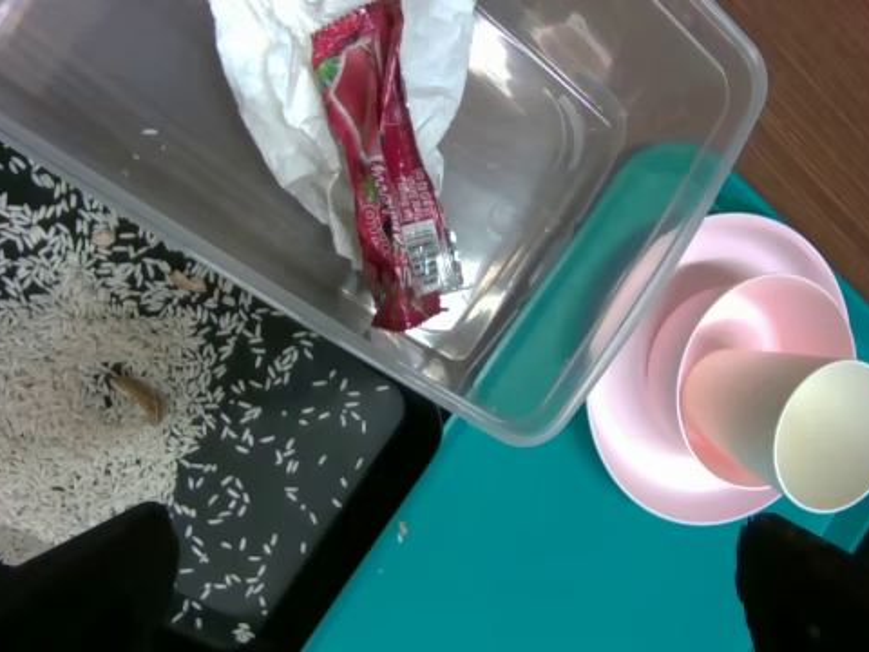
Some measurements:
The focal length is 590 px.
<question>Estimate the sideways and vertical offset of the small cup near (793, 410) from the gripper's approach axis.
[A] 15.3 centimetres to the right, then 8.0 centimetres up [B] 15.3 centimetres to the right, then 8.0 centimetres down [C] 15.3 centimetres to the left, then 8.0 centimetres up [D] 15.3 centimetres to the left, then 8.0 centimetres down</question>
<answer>[B] 15.3 centimetres to the right, then 8.0 centimetres down</answer>
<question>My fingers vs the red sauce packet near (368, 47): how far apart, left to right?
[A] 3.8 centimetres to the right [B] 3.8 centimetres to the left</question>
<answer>[B] 3.8 centimetres to the left</answer>
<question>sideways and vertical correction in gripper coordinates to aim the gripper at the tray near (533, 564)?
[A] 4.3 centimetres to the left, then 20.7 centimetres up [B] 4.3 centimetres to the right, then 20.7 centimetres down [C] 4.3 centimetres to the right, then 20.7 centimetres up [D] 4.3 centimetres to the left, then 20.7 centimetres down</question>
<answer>[B] 4.3 centimetres to the right, then 20.7 centimetres down</answer>
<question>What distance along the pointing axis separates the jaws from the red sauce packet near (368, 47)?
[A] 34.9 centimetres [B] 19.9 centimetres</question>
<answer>[B] 19.9 centimetres</answer>
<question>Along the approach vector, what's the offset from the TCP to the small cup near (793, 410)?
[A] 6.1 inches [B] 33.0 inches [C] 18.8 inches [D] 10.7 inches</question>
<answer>[A] 6.1 inches</answer>
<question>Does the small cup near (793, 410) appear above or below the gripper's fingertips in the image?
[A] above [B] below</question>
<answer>[A] above</answer>
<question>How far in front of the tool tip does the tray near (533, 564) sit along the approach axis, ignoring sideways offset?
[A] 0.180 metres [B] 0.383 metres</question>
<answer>[A] 0.180 metres</answer>
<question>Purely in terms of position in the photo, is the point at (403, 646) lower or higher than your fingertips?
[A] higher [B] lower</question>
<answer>[B] lower</answer>
